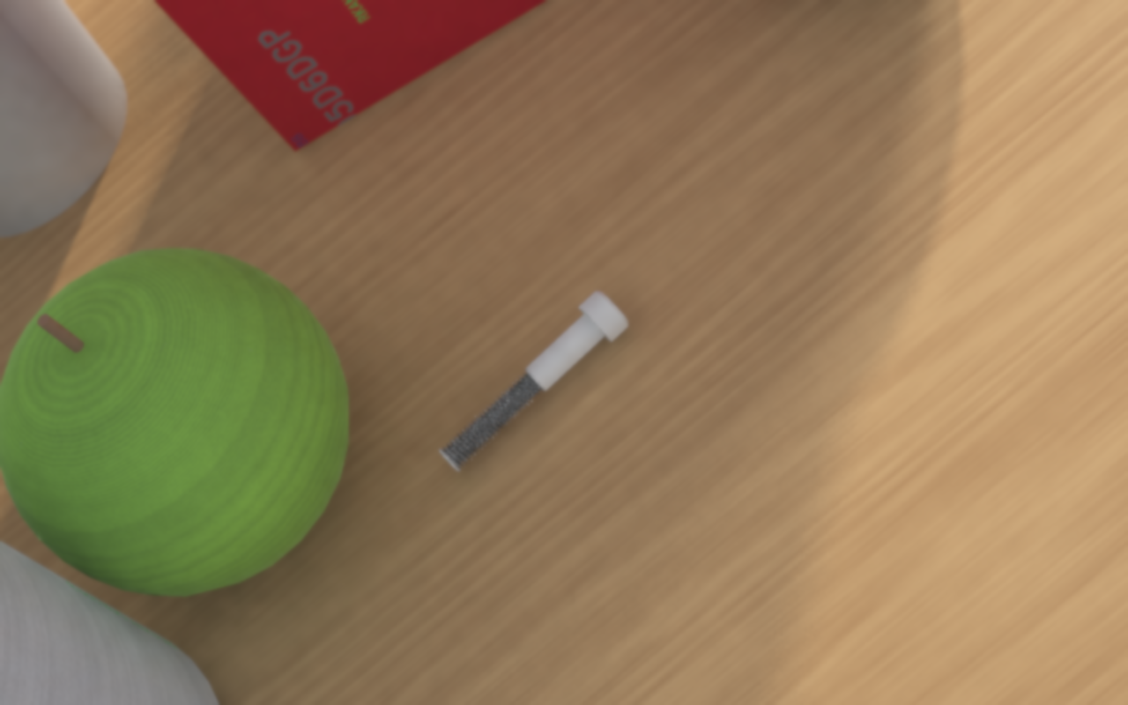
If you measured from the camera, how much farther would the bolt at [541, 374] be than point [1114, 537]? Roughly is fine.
Around 54 millimetres, I think.

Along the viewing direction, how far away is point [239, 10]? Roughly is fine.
Somewhere near 384 millimetres.

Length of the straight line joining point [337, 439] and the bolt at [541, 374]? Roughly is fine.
Just about 41 millimetres.

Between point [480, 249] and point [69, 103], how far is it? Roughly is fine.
About 114 millimetres, straight-line.

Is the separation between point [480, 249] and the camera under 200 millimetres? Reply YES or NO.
NO

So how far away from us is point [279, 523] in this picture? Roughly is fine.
I'd estimate 337 millimetres.

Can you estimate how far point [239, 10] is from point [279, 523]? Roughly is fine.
Approximately 114 millimetres.

